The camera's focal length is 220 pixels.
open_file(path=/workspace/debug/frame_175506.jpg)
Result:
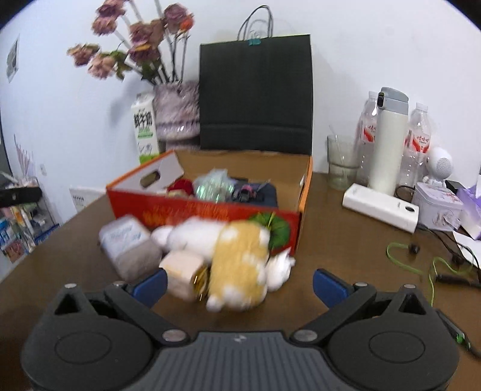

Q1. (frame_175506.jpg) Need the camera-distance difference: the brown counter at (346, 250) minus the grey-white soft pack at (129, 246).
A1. 4.4 cm

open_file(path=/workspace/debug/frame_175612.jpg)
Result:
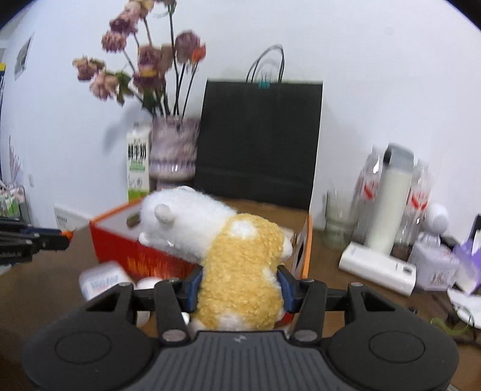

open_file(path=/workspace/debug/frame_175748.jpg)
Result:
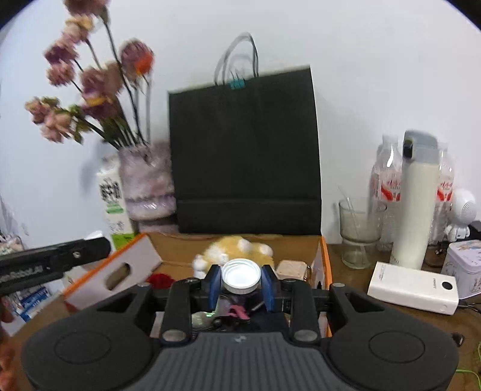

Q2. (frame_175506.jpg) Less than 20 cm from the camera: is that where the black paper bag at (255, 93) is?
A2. No

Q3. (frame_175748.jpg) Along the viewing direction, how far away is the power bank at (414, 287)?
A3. 23.3 cm

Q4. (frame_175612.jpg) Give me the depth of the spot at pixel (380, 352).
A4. 4.2 cm

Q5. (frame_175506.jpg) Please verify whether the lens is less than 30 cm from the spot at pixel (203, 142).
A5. No

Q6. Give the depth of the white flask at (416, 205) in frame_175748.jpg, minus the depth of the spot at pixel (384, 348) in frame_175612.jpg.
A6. 20.9 cm

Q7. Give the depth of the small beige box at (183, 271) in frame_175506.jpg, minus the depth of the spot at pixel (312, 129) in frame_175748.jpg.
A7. -6.7 cm

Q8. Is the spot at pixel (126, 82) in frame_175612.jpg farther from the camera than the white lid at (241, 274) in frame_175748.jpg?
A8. Yes

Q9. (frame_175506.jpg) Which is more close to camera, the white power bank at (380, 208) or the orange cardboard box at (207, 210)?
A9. The orange cardboard box

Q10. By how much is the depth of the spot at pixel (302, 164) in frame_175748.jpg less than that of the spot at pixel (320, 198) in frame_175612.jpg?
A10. 22.3 cm

